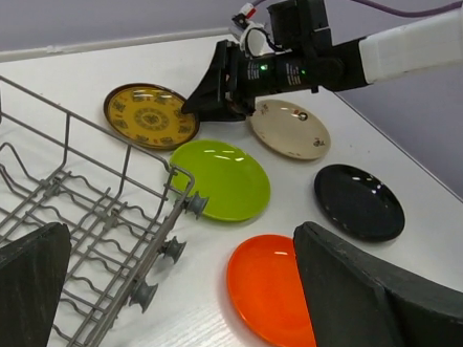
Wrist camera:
What is the forward (approach-axis) distance from the jaw tips to the glossy orange plate seen at 265,290 (mm)? A rough figure will do. Number only.
Answer:
124
left/right distance from the fingertips to the glossy orange plate seen at 265,290
I need it in mm. A rough figure will do.
Answer:
right: 86
